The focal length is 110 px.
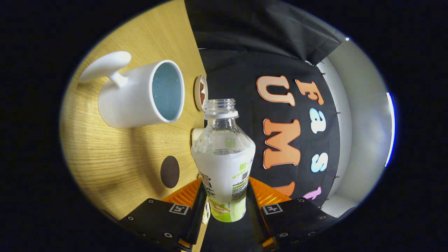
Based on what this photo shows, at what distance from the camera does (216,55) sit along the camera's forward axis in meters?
0.76

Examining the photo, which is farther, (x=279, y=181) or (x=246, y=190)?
(x=279, y=181)

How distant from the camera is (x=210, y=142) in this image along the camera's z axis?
0.283 feet

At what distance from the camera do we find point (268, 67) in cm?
79.4

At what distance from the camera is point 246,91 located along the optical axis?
74.2 centimetres

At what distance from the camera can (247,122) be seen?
701mm

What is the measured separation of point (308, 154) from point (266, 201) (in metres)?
0.88

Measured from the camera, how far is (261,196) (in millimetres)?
87

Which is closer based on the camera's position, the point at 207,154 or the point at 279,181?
the point at 207,154

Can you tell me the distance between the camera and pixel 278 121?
0.71 meters

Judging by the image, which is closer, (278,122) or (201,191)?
(201,191)

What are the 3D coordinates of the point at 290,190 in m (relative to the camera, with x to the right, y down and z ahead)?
(0.480, 0.518, 0.661)

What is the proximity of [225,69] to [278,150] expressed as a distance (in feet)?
2.53

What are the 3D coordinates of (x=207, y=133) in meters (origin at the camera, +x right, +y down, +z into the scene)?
(-0.016, 0.003, 0.092)

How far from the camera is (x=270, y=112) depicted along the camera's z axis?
2.358 feet

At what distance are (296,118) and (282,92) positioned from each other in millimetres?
246

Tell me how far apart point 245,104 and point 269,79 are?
0.34 m
